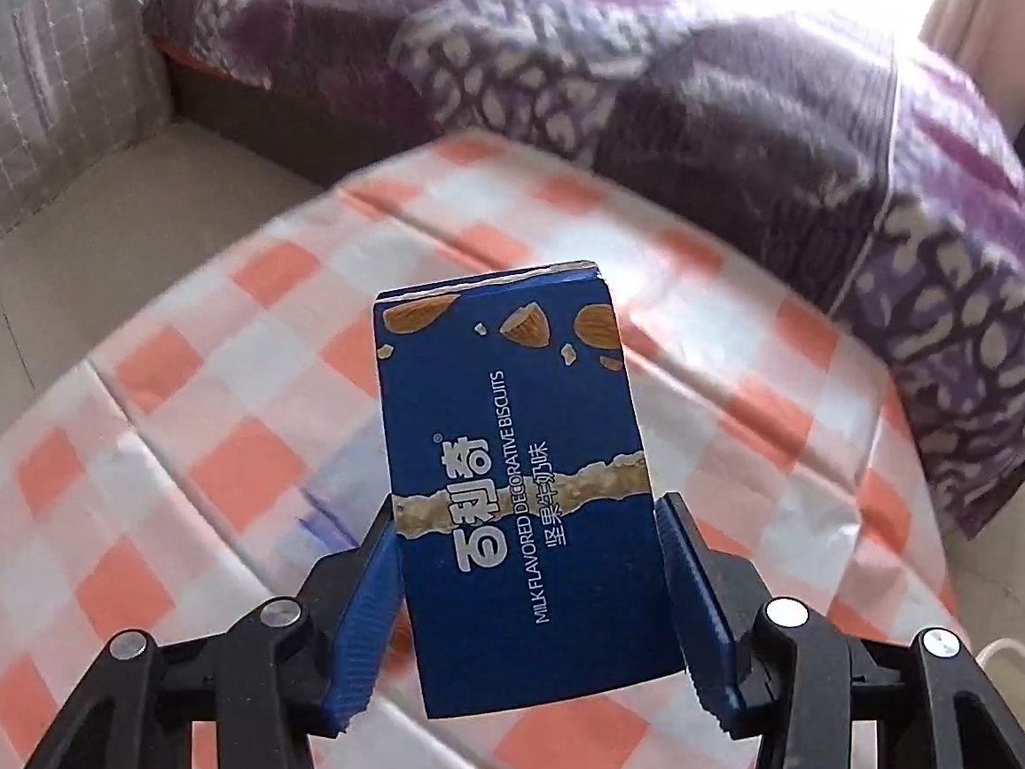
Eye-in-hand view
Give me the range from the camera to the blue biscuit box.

The depth is 11.2 cm.

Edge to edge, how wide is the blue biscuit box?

Somewhere near 5.5 cm.

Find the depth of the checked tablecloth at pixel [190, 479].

The checked tablecloth sits about 27.0 cm away.

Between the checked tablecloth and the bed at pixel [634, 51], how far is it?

54.2 cm

